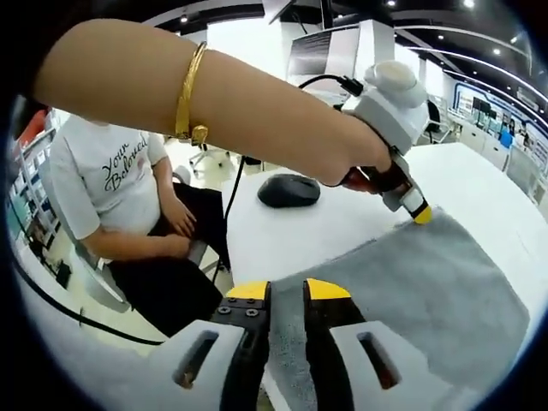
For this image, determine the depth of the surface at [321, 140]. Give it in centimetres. roughly 11.4 centimetres
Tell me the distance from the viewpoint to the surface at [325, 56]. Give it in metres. roughly 0.404 metres
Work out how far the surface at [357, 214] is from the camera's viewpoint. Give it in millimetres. roughly 263 millimetres
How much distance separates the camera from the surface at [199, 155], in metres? roughly 2.267 metres
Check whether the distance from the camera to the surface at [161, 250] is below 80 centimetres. yes
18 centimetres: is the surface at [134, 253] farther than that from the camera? yes
